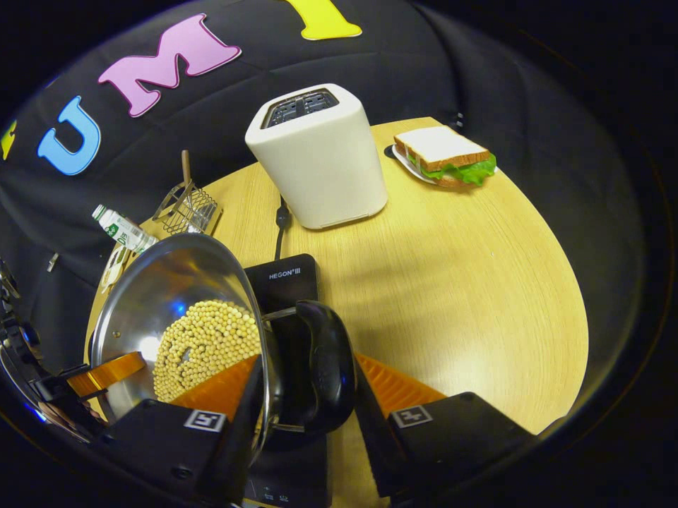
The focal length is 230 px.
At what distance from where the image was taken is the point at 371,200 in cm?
25.5

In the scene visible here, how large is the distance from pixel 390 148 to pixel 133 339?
1.731 ft

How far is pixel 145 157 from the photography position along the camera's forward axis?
1.528 feet

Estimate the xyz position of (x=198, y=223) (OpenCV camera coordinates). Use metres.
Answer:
(-0.253, -0.066, 0.350)

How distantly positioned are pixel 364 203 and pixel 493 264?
167mm

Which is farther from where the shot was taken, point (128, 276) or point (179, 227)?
point (179, 227)

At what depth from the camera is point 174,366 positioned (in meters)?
0.177

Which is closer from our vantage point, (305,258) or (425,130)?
(305,258)

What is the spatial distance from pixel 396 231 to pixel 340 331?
182 millimetres

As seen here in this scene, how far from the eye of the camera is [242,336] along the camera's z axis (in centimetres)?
18.3

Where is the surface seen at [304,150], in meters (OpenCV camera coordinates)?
(-0.028, -0.107, 0.184)

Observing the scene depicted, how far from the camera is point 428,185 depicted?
29.1cm

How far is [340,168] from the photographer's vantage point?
0.208 meters

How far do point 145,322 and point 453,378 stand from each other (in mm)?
360

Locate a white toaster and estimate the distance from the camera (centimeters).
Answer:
[316,159], 19.4 centimeters

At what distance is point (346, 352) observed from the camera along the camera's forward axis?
0.104m

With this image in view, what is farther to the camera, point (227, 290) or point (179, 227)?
point (179, 227)

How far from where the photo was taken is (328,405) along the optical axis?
83mm
